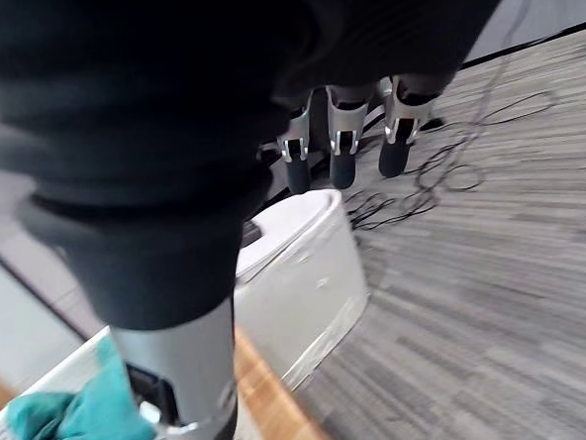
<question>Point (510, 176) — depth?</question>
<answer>~1.102 meters</answer>
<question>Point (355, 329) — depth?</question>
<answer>~0.814 meters</answer>
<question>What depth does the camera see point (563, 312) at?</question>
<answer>~0.636 meters</answer>
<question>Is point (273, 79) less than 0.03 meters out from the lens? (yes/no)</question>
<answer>no</answer>
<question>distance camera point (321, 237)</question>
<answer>~0.796 meters</answer>
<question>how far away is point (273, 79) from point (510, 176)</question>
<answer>~1.279 meters</answer>
